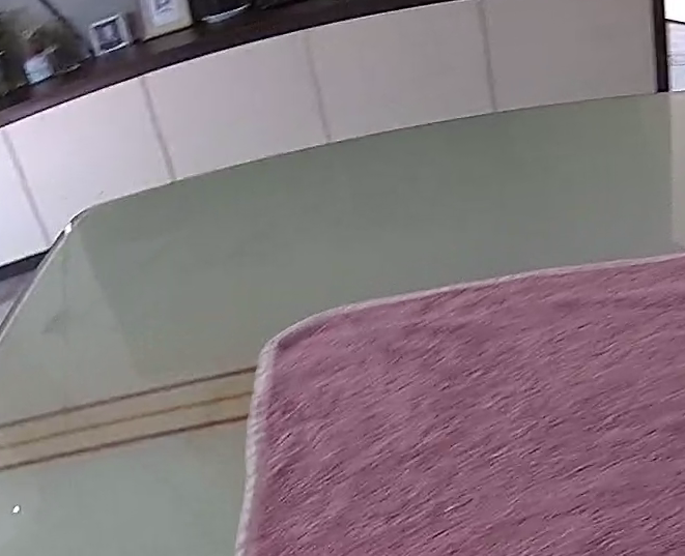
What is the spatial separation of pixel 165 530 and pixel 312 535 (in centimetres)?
7.1

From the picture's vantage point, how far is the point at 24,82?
6.880 feet

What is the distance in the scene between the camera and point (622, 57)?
1.633 metres

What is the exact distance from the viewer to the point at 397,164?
0.602 m

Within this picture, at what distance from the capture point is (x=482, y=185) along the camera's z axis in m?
0.531

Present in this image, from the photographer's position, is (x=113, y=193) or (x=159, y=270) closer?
(x=159, y=270)

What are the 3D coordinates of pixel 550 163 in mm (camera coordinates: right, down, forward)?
(148, -87, 548)

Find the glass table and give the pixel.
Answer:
(325, 228)

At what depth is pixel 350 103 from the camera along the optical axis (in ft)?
5.790

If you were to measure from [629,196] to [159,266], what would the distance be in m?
0.327

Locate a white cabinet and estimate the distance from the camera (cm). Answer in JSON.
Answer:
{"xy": [298, 86], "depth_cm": 175.5}

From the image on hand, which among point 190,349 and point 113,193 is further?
point 113,193

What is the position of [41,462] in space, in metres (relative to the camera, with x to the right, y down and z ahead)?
(-0.163, 0.090, 0.385)

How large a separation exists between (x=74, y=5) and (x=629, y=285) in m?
2.046

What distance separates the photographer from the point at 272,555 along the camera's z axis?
285mm

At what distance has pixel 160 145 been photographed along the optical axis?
6.110ft

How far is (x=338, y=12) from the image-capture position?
1.680 metres

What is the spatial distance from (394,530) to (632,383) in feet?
0.397

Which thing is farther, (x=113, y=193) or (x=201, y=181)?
(x=113, y=193)
